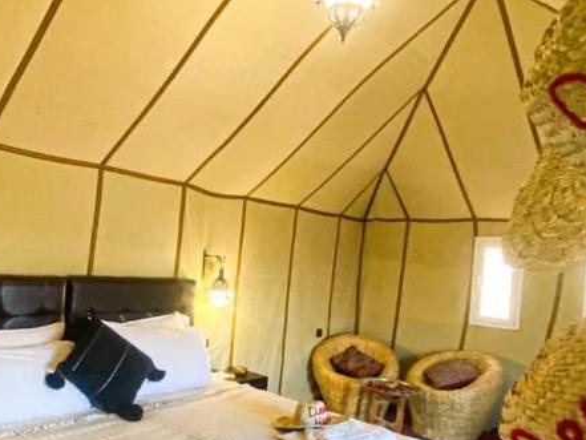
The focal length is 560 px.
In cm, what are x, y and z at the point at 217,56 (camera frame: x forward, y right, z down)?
(329, -45, -91)

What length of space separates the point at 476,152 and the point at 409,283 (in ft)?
5.28

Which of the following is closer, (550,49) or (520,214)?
(550,49)

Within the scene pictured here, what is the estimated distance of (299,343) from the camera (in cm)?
551

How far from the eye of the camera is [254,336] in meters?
5.00

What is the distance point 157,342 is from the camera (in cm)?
339

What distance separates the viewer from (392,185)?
5.88 metres

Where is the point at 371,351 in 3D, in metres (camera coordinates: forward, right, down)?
(5.63, 0.77, 1.37)

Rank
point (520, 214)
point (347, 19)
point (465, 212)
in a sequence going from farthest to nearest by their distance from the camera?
point (465, 212) → point (347, 19) → point (520, 214)

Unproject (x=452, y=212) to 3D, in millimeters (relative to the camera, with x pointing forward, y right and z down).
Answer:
(5623, 1535, -36)

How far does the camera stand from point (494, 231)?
5.35 metres

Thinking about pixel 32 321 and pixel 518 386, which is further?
pixel 32 321

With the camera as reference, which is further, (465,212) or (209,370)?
(465,212)

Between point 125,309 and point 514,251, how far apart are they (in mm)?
3489

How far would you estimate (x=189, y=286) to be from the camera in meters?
4.26

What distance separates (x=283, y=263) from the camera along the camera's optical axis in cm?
531

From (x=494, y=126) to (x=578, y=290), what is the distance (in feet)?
5.38

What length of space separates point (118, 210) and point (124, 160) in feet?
1.18

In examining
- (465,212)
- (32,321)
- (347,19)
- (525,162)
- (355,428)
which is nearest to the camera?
(347,19)

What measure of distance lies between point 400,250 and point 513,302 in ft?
4.09

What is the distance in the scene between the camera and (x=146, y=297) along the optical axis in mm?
3882

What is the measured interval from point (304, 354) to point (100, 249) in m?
2.61

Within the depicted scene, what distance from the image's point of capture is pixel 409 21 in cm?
380
